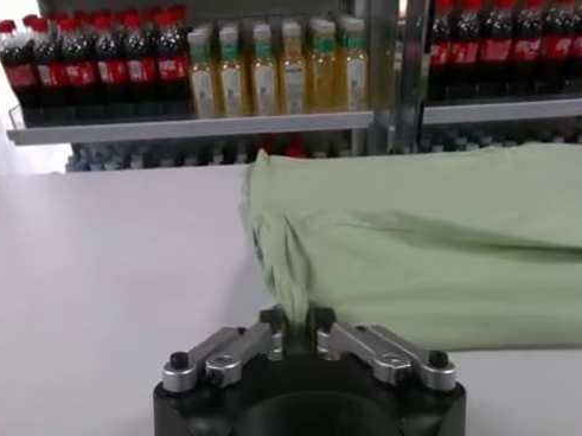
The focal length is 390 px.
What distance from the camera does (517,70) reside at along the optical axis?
865 millimetres

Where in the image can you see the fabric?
[449, 238]

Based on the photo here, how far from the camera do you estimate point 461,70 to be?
847 mm

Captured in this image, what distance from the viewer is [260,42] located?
2.630 ft

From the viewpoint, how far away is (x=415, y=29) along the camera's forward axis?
2.575 ft

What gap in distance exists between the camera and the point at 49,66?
0.780m

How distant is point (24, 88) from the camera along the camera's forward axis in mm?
796

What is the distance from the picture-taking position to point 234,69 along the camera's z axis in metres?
0.797
